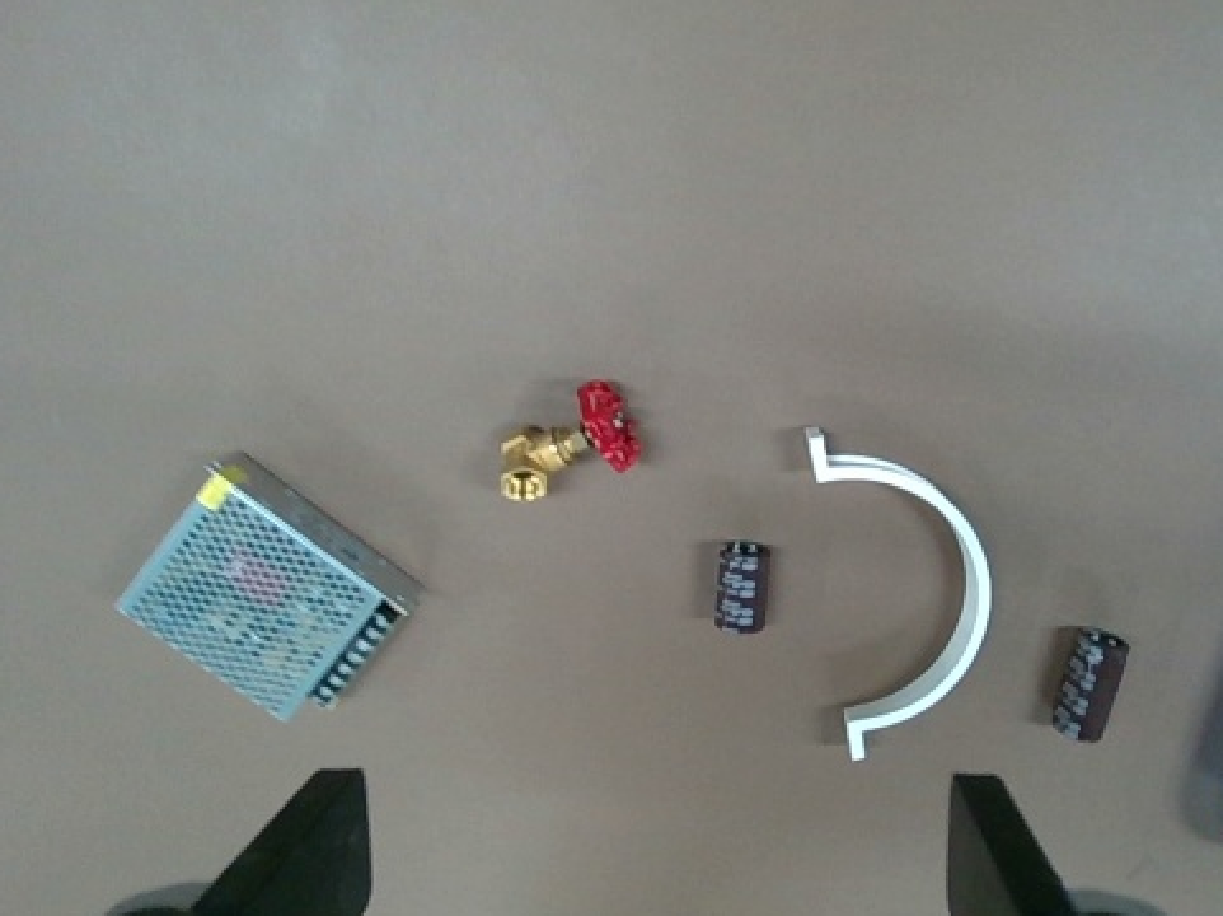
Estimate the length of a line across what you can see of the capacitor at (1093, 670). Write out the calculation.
Real size ≈ 6.4 cm
Opposite edges: (1072, 735), (1106, 632)
Apparent size = √((1106 - 1072)² + (735 - 632)²) = 108 px
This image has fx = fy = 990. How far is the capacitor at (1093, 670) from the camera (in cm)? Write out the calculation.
Depth = focal length · real size / apparent size = 990 · 6.4 / 108 = 58.7 cm
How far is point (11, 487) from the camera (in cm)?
55.0
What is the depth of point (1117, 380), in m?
0.560
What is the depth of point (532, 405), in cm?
55.1
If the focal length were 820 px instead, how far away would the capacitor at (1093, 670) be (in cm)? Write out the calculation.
Depth = focal length · real size / apparent size = 820 · 6.4 / 108 = 48.6 cm
